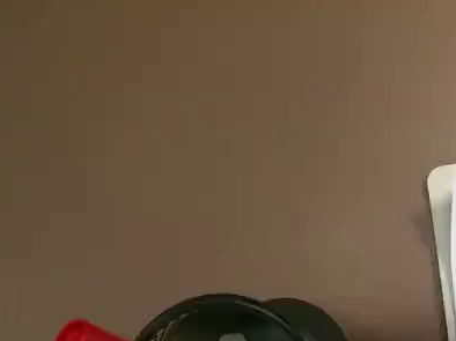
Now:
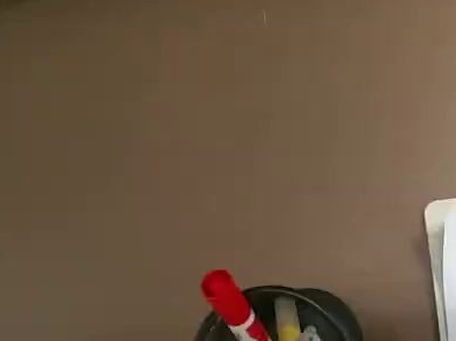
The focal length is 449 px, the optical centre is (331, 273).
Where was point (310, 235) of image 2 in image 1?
[285, 211]
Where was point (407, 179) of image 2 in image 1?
[405, 140]
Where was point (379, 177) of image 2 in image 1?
[369, 138]
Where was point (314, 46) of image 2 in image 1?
out of view
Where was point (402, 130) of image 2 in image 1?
[397, 80]
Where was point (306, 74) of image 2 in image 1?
[279, 15]
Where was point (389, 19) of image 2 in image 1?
out of view
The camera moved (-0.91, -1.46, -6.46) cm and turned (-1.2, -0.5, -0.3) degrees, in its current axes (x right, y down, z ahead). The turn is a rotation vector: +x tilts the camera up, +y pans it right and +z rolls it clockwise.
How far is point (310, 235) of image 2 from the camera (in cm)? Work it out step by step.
In image 1: (285, 211)
Lens distortion: small
With the camera's turn undone = (285, 211) rotated by (1.2, 0.5, 0.3) degrees = (289, 201)
Disparity in y = 201 − 235 = -34 px
Pixels from centre = 201 − 273 = -72 px
Depth = (focal length × move down − pixels from centre × move ahead) ÷ disparity = (449 × (-1.46) − (-72) × (-6.46)) ÷ (-34) = (-655.54 − 465.12) ÷ (-34) = -1120.66 ÷ (-34) = 33.0 cm
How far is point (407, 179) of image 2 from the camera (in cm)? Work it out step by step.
In image 1: (405, 140)
Lens distortion: small
With the camera's turn undone = (405, 140) rotated by (1.2, 0.5, 0.3) degrees = (410, 130)
Disparity in y = 130 − 179 = -49 px
Pixels from centre = 130 − 273 = -143 px
Depth = (focal length × move down − pixels from centre × move ahead) ÷ disparity = (449 × (-1.46) − (-143) × (-6.46)) ÷ (-49) = (-655.54 − 923.78) ÷ (-49) = -1579.32 ÷ (-49) = 32.2 cm
